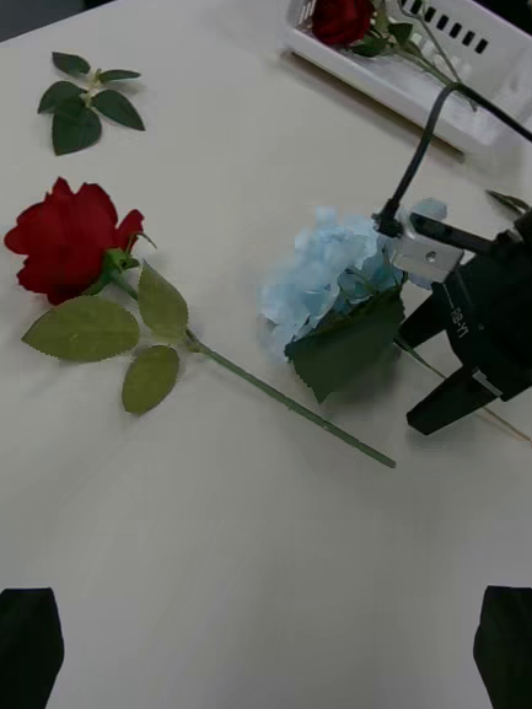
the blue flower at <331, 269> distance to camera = 0.345 m
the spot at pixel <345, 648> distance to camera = 0.280 m
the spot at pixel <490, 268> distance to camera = 0.303 m
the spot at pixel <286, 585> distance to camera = 0.289 m
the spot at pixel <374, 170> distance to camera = 0.594 m
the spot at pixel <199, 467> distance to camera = 0.312 m
